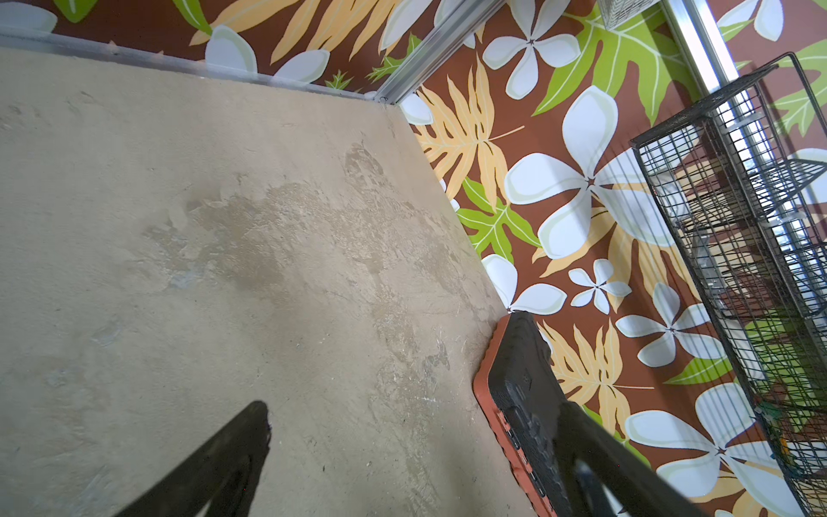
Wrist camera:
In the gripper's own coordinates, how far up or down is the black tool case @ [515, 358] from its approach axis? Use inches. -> 8.1 inches down
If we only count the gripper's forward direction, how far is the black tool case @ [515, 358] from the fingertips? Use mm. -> 231 millimeters
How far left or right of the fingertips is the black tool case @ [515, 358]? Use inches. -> 5.6 inches right
